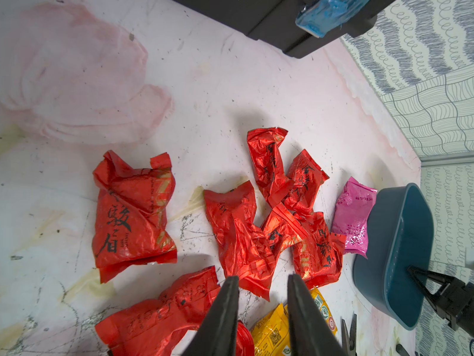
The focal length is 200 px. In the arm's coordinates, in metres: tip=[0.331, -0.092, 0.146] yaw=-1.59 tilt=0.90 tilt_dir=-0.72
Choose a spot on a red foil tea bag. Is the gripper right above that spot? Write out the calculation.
Red foil tea bag: pixel (143, 330)
Spot straight below the gripper: (180, 247)
Gap right in the image ≈ -0.031 m
Gap up in the image ≈ -0.047 m
Image right, in the arm's axes = (cos(yaw), sin(yaw)) = (cos(-1.59), sin(-1.59)) = (-0.019, -1.000)
Image up, in the arm's axes = (-sin(yaw), cos(yaw)) = (1.000, -0.019)
Move = gap right × image right + gap up × image up = -0.031 × (-0.019, -1.000) + (-0.047) × (1.000, -0.019) = (-0.046, 0.032) m
Target = tip + move = (0.331, -0.092) + (-0.046, 0.032) = (0.285, -0.060) m
Distance to move = √((-0.046)² + 0.032²) = 0.056 m
Lined up (within 0.02 m)? 0.056 ≥ 0.02, so no
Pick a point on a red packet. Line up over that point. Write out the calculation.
Red packet: pixel (131, 239)
Spot straight below the gripper: (180, 247)
Gap right in the image ≈ -0.044 m
Gap up in the image ≈ 0.014 m
Image right, in the arm's axes = (cos(yaw), sin(yaw)) = (cos(-1.59), sin(-1.59)) = (-0.019, -1.000)
Image up, in the arm's axes = (-sin(yaw), cos(yaw)) = (1.000, -0.019)
Move = gap right × image right + gap up × image up = -0.044 × (-0.019, -1.000) + 0.014 × (1.000, -0.019) = (0.015, 0.044) m
Target = tip + move = (0.331, -0.092) + (0.015, 0.044) = (0.346, -0.048) m
Distance to move = √(0.015² + 0.044²) = 0.046 m
Lined up before moving (within 0.02 m)? 0.046 ≥ 0.02, so no
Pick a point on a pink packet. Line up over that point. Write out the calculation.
Pink packet: pixel (356, 199)
Spot straight below the gripper: (180, 247)
Gap right in the image ≈ 0.282 m
Gap up in the image ≈ 0.050 m
Image right, in the arm's axes = (cos(yaw), sin(yaw)) = (cos(-1.59), sin(-1.59)) = (-0.019, -1.000)
Image up, in the arm's axes = (-sin(yaw), cos(yaw)) = (1.000, -0.019)
Move = gap right × image right + gap up × image up = 0.282 × (-0.019, -1.000) + 0.050 × (1.000, -0.019) = (0.045, -0.283) m
Target = tip + move = (0.331, -0.092) + (0.045, -0.283) = (0.376, -0.375) m
Distance to move = √(0.045² + (-0.283)²) = 0.287 m
Lined up before moving (within 0.02 m)? 0.287 ≥ 0.02, so no
